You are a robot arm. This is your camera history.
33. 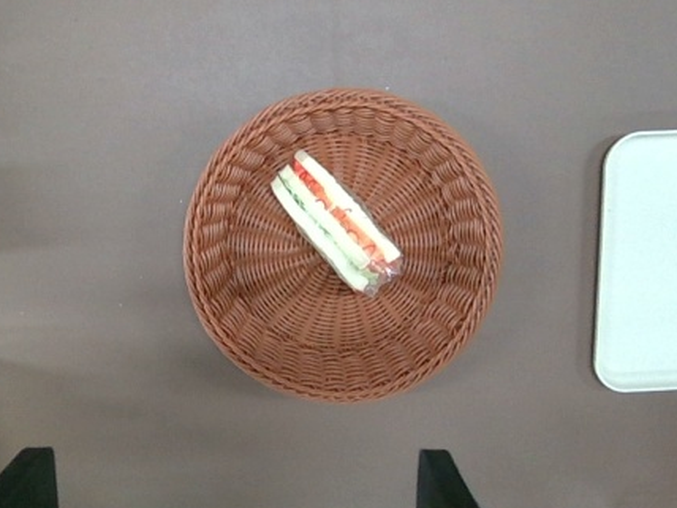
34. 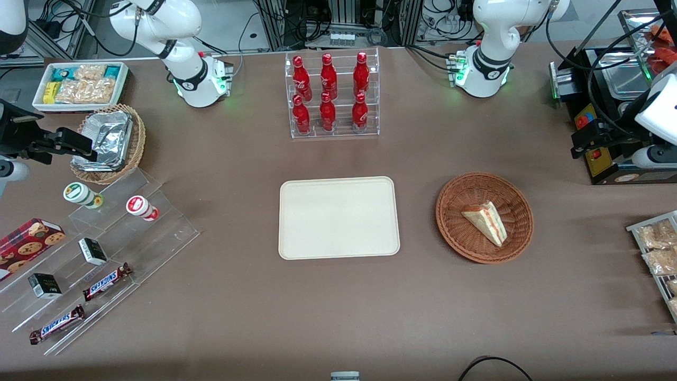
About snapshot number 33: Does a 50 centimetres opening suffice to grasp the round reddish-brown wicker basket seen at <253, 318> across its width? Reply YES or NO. YES
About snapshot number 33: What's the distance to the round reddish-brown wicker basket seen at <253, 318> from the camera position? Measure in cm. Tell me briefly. Close to 61.4 centimetres.
